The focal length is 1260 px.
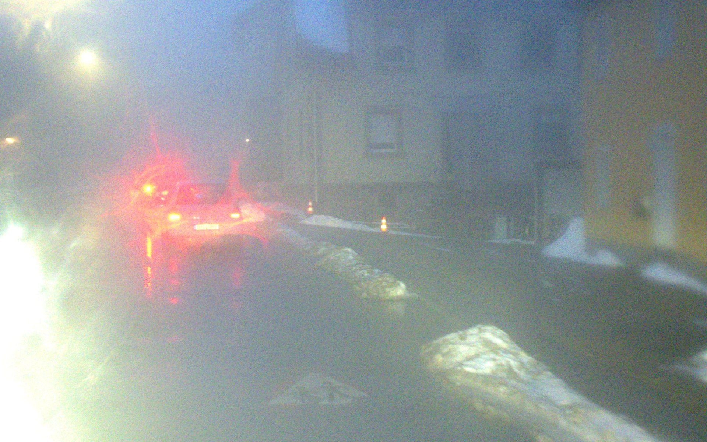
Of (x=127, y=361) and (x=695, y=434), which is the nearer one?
(x=695, y=434)

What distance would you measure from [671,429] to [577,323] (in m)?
6.37

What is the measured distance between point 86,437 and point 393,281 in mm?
9467

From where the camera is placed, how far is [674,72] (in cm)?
2357

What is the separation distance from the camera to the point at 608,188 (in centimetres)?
2852

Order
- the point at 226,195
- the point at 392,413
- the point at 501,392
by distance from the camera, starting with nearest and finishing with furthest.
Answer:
the point at 392,413
the point at 501,392
the point at 226,195

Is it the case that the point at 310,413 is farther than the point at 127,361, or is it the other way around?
the point at 127,361

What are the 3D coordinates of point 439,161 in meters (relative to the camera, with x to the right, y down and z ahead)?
(2.80, -1.73, 40.00)

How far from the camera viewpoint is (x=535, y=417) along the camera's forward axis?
8839mm

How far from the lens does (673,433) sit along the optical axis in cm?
832

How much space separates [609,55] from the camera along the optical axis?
28.4m

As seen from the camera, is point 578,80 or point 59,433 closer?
point 59,433

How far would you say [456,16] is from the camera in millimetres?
39870

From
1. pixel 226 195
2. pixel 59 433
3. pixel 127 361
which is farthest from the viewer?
pixel 226 195

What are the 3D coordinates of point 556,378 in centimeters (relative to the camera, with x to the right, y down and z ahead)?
(169, 133, 1040)

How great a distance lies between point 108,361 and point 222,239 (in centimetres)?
1426

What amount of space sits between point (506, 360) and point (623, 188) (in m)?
17.3

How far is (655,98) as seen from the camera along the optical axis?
25.0 metres

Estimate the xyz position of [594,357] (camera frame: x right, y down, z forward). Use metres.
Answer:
(2.33, 1.34, 12.07)

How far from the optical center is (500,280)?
18909 mm

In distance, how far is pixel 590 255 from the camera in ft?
97.5

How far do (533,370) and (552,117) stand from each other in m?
30.7

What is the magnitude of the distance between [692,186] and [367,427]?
50.7ft
